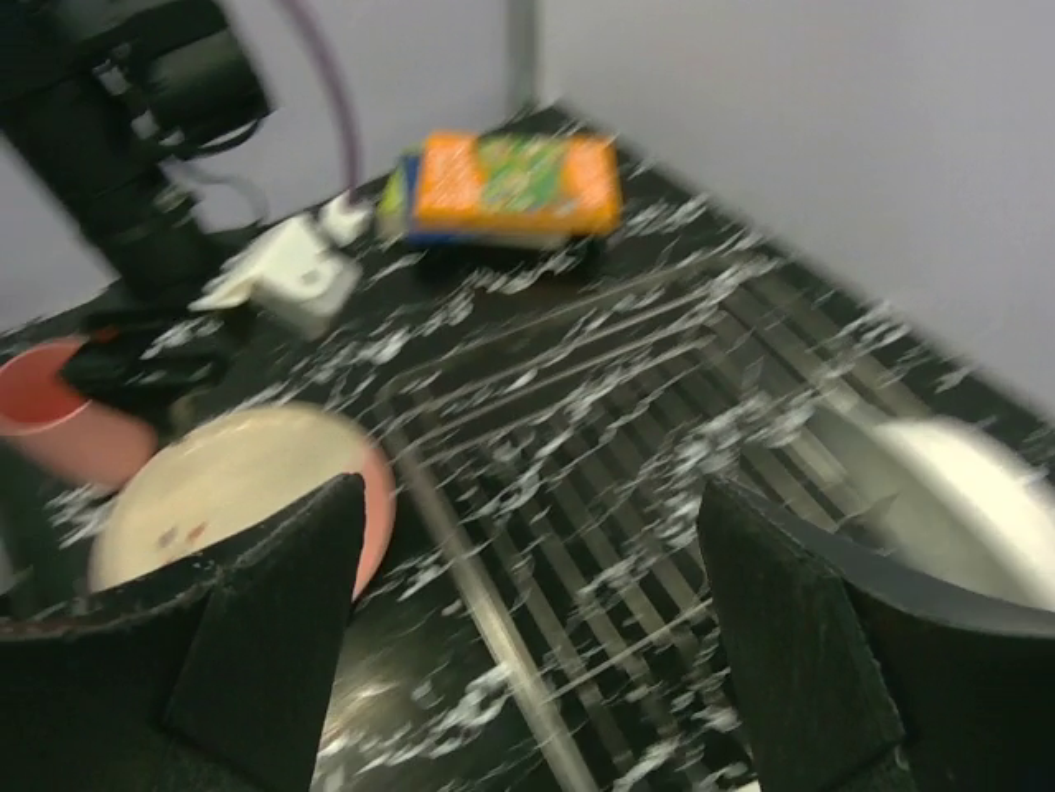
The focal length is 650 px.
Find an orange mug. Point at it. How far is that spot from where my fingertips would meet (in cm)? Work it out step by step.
Where the fingertips would meet: at (526, 487), depth ≈ 14.9 cm
Orange mug: at (83, 441), depth ≈ 44.4 cm
Forward = object depth − fingertip depth = 44.4 − 14.9 = 29.5 cm
Right of the fingertips ≈ -31.2 cm
Down from the fingertips ≈ 0.7 cm
Total distance = √(forward² + right² + down²) = √(29.5² + (-31.2)² + 0.7²) = 42.9 cm
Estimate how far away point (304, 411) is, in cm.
55.0
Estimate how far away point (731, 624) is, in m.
0.124
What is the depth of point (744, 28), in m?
0.602
